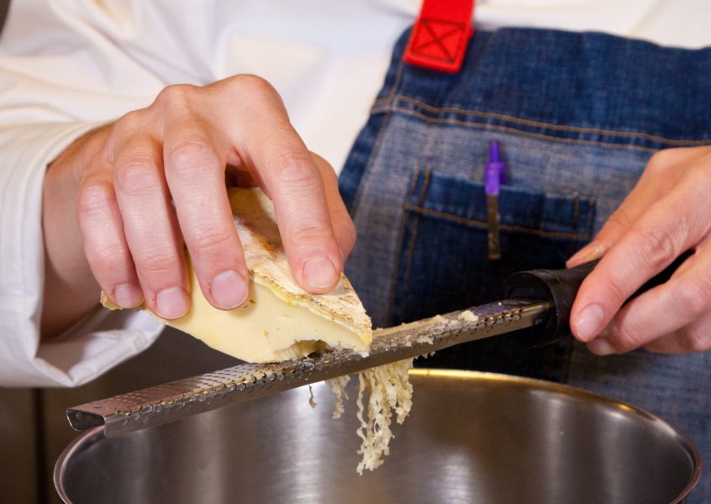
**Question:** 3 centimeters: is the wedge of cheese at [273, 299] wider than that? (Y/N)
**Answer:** Y

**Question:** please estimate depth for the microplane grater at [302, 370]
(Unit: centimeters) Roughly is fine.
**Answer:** 50

